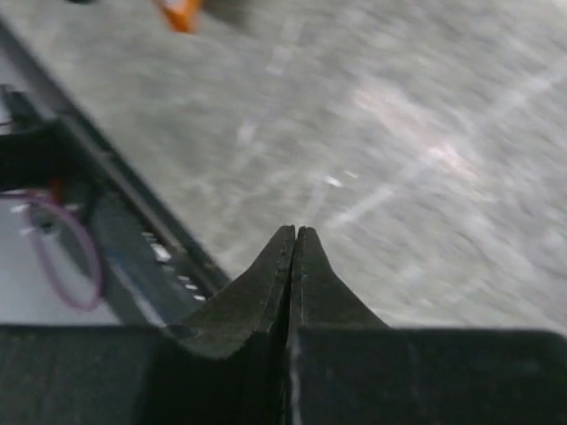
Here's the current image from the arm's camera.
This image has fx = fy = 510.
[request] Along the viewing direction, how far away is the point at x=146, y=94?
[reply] 46.5 centimetres.
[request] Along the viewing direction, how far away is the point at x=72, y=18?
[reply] 52.7 centimetres.
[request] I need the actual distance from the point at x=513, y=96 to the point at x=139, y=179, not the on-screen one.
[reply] 35.5 centimetres.
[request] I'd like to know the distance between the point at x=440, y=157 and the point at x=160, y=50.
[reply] 27.4 centimetres.
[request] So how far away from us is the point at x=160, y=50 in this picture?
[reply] 44.1 centimetres.
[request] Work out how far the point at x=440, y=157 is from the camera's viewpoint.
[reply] 29.0 centimetres.
